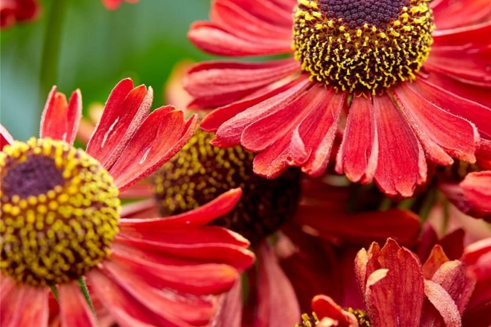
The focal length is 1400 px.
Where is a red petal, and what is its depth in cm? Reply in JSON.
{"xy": [402, 316], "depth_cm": 18.2}
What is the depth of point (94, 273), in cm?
18.1
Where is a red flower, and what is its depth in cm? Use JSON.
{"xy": [361, 68], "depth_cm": 20.0}
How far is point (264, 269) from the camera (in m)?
0.210
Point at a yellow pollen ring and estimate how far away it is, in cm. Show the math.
Location: (364, 41)
Edges: (292, 47), (433, 21)
Apparent size = sqrt((433 - 292)^2 + (47 - 21)^2) = 143 px
Actual size: about 2.1 cm
Distance = focal length * actual size / apparent size = 1400 * 2.1 / 143 = 20.6 cm
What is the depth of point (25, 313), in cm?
17.5
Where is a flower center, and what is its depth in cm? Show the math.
Location: (221, 177)
Edges: (161, 167), (295, 208)
Apparent size = sqrt((295 - 161)^2 + (208 - 167)^2) = 140 px
Actual size: about 2.1 cm
Distance = focal length * actual size / apparent size = 1400 * 2.1 / 140 = 21.0 cm
